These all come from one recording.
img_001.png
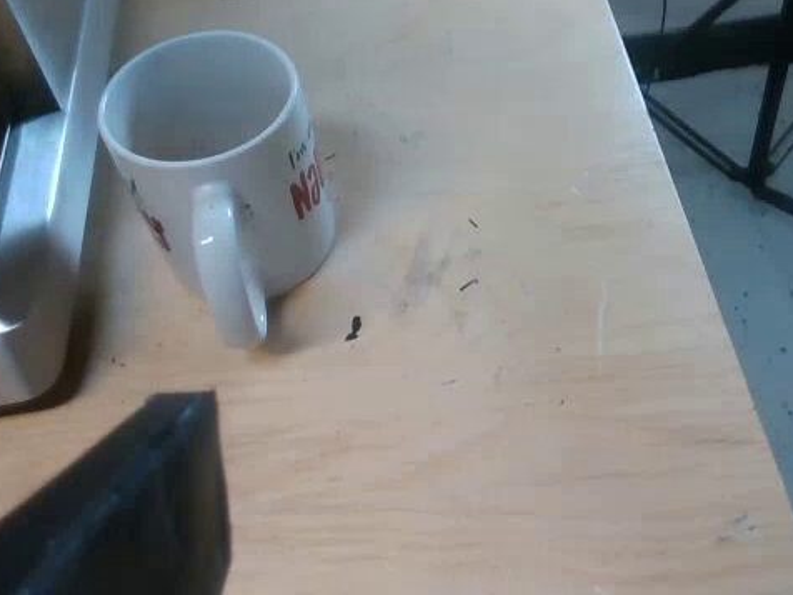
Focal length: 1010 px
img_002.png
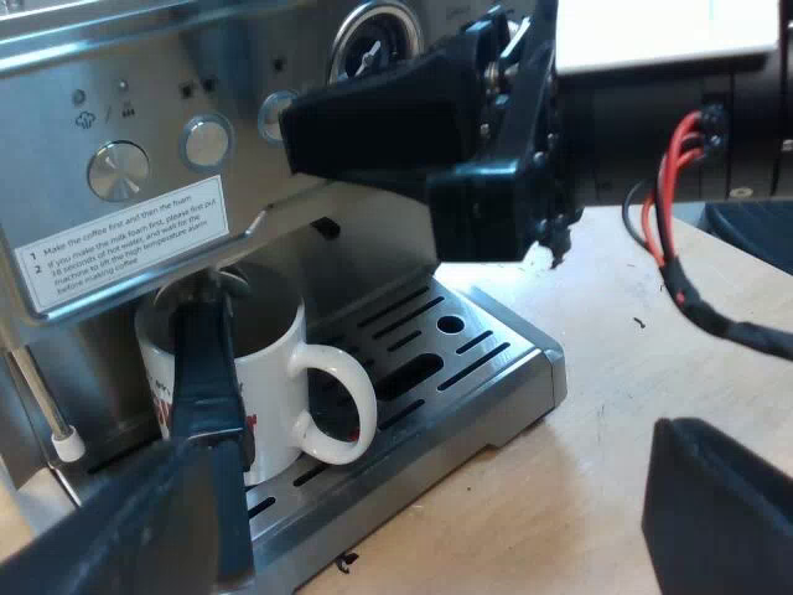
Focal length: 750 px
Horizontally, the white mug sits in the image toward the left.
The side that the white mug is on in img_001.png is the left.
